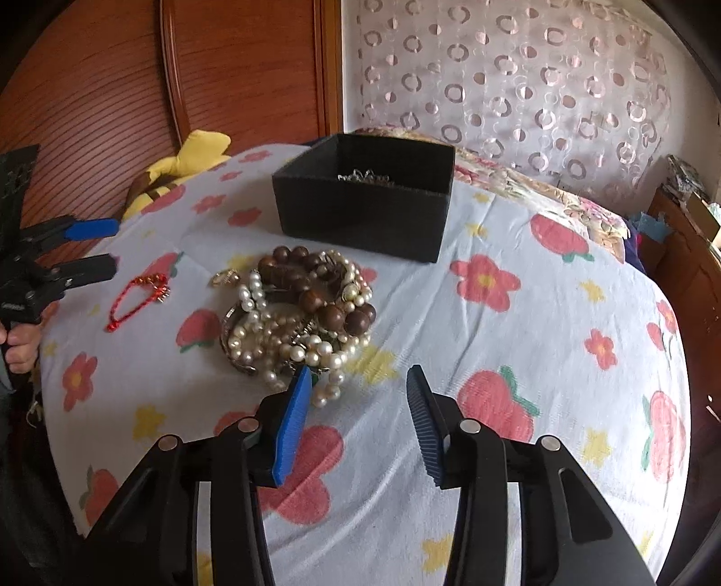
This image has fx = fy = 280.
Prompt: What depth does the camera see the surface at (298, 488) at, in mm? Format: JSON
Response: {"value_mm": 104}

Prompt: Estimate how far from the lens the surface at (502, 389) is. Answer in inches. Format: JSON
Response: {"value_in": 5.3}

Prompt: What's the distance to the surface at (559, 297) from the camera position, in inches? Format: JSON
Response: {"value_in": 7.0}

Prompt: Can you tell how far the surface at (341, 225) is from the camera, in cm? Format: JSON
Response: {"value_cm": 19.7}

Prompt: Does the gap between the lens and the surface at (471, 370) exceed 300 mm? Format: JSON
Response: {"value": false}

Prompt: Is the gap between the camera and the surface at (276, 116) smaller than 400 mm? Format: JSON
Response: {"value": false}

